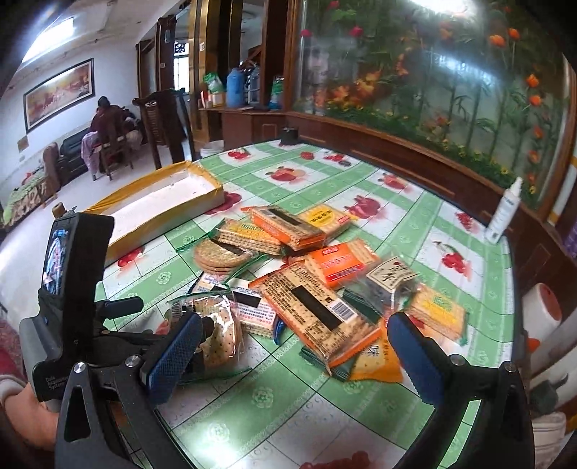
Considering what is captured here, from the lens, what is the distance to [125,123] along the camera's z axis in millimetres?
2114

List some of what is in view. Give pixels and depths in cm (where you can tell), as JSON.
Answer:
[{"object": "dark wooden chair", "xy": [166, 122], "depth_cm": 90.7}, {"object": "table", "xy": [360, 407], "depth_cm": 16.6}, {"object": "white spray bottle", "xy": [503, 213]}, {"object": "framed painting", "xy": [59, 92]}, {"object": "seated person", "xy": [106, 115]}, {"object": "blue jug", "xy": [235, 88], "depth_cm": 142.3}]

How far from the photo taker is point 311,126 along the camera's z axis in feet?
4.340

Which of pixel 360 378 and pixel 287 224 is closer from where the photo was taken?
pixel 360 378

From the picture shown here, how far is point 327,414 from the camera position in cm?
16.2

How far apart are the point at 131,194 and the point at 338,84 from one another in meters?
1.302

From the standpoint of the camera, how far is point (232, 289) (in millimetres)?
242

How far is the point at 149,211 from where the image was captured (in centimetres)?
38.1

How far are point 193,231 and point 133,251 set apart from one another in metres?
0.114

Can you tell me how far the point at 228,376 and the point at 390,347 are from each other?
164 millimetres

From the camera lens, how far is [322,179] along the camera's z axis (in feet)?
1.645

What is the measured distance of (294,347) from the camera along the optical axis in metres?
0.215

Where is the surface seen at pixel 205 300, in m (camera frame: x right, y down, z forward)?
(-0.090, 0.053, 0.209)

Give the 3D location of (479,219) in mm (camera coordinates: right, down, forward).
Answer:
(503, -79, 442)

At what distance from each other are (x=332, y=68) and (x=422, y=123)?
656mm

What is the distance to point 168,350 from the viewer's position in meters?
0.069

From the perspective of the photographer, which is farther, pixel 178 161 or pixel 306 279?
pixel 178 161

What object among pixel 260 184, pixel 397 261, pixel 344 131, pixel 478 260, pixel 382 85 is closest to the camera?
pixel 397 261
